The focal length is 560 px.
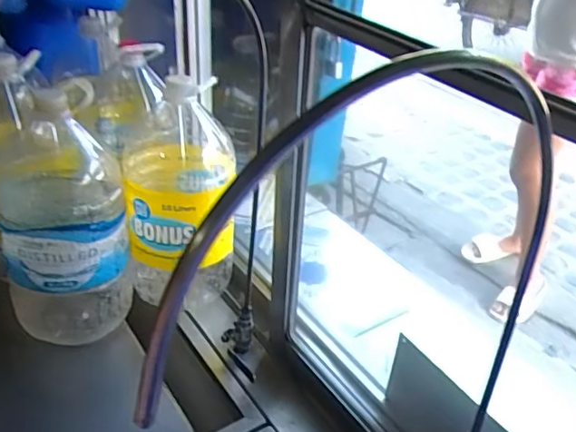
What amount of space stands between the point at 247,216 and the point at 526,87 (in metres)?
1.157

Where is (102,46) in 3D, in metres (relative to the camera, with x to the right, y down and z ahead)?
(-0.418, -0.382, 1.280)

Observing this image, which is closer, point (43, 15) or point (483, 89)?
point (483, 89)

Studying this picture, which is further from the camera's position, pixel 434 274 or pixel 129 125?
pixel 434 274

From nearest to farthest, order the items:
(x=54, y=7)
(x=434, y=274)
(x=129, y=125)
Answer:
(x=129, y=125), (x=54, y=7), (x=434, y=274)

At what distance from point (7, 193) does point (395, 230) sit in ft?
5.831

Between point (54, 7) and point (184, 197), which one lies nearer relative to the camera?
point (184, 197)

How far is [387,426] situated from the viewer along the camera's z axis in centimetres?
85.8

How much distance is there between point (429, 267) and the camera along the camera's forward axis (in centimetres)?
222.0

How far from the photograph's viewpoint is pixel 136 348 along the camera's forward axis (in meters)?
1.043

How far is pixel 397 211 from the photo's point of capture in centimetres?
256.4

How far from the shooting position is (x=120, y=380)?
3.252ft

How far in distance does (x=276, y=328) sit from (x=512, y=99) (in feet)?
2.262

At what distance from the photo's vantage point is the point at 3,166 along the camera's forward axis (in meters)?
0.947

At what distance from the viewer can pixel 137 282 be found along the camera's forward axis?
1.146 metres

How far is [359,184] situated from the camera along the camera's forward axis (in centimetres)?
260.3

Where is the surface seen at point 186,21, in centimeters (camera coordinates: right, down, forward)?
(-23.8, -45.8, 132.4)

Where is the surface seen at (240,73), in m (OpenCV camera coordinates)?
(-0.111, -0.335, 1.322)

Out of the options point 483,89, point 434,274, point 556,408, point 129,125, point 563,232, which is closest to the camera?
point 483,89

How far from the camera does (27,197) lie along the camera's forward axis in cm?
90.4

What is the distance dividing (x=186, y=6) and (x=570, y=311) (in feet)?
5.388

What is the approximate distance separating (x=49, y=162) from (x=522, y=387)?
151.3cm

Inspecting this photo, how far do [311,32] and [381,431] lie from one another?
601 millimetres
